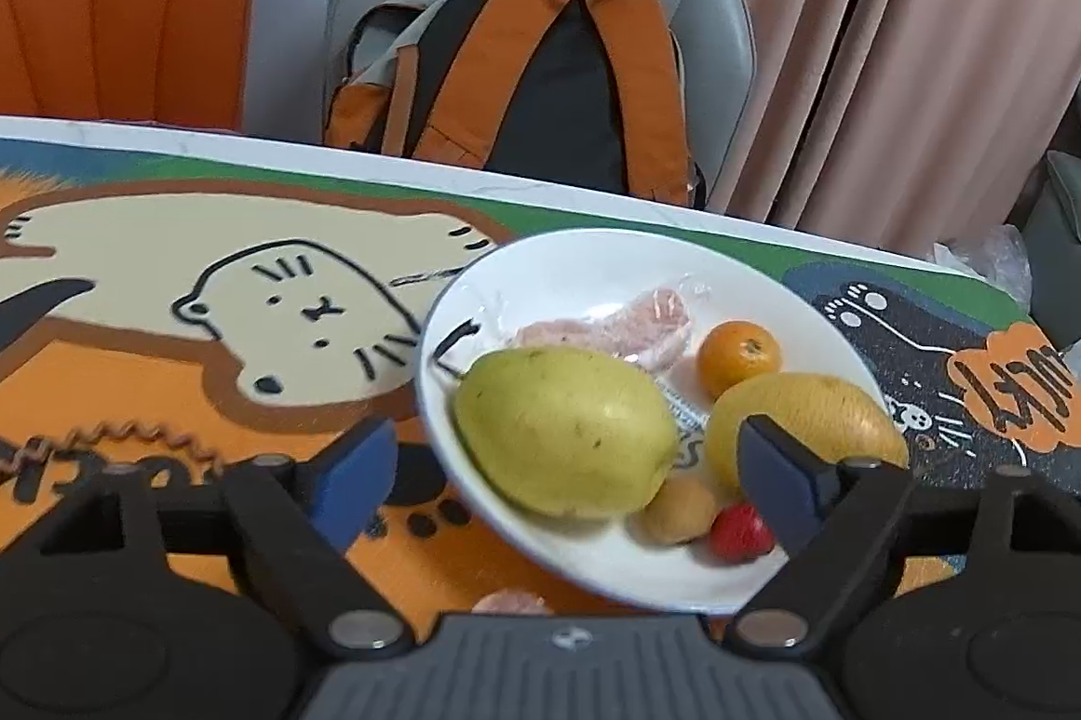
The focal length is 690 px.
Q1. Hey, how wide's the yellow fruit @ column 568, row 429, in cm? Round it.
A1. 8

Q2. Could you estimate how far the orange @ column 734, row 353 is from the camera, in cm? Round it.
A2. 30

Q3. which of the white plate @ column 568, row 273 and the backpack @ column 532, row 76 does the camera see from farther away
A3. backpack

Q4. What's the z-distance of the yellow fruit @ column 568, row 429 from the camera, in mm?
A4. 219

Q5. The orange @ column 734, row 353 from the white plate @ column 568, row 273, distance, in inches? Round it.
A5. 3

